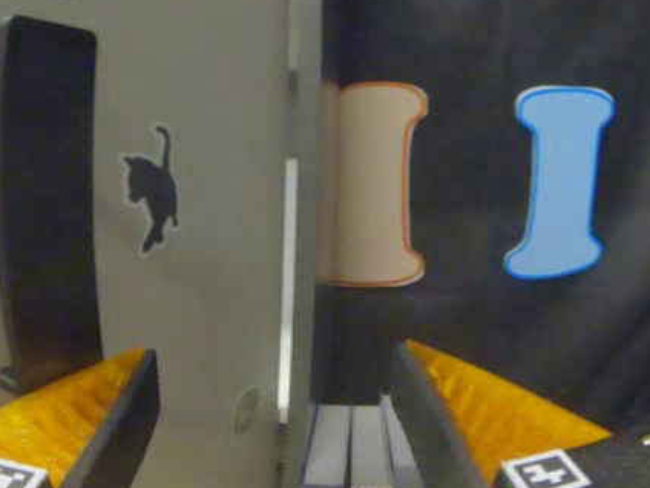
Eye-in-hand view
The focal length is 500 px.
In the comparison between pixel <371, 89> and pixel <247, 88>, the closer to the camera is pixel <247, 88>.
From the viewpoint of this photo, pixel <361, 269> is 73.7 cm away.
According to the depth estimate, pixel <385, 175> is 69.0 cm from the camera.
